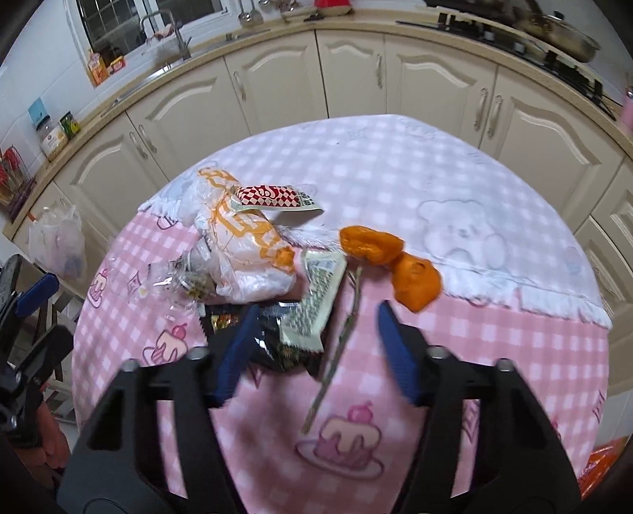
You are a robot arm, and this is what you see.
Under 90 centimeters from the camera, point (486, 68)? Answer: Yes.
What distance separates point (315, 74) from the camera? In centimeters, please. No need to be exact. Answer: 96
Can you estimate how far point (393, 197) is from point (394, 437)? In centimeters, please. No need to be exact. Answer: 18
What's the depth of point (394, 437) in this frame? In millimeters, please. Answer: 105
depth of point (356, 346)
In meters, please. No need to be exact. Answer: 0.14
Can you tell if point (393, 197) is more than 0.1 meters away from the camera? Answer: Yes.
